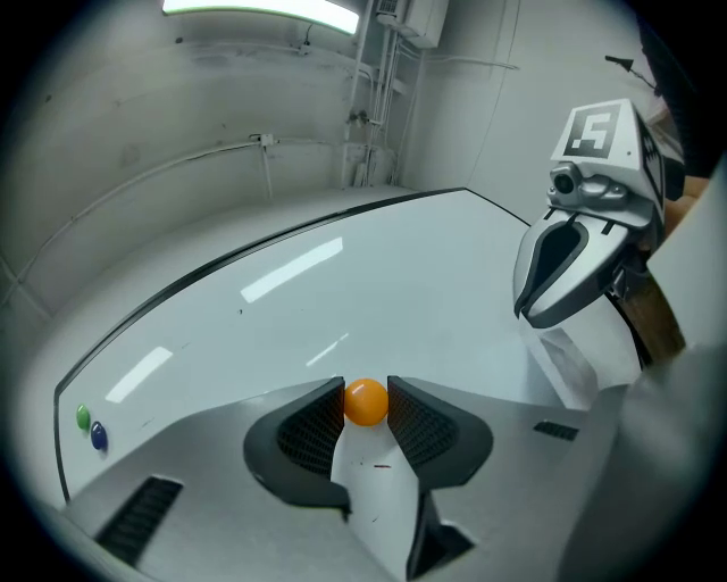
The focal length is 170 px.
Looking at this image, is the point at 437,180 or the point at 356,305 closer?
the point at 356,305

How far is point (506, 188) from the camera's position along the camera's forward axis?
1.42m

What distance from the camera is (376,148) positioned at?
168.3 cm

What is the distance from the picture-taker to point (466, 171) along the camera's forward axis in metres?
1.62

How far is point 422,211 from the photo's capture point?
1.143ft

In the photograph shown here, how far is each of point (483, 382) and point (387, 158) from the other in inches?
99.59

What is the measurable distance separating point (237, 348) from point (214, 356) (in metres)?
0.02

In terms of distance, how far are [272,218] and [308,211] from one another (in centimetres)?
28.2

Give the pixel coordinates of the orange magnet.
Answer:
[365,401]

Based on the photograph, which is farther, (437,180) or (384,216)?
(437,180)

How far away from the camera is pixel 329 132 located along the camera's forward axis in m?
1.29

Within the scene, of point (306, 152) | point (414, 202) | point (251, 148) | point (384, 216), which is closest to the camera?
point (384, 216)

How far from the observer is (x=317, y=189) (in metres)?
1.63

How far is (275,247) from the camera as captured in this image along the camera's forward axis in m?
0.22

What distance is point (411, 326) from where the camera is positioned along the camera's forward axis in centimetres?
15.9

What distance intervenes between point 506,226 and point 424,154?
7.134ft

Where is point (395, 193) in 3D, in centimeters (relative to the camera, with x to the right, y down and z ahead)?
(38.3, -118.2, 191.2)

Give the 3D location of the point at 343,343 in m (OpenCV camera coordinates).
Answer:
(-0.018, 0.045, 0.142)
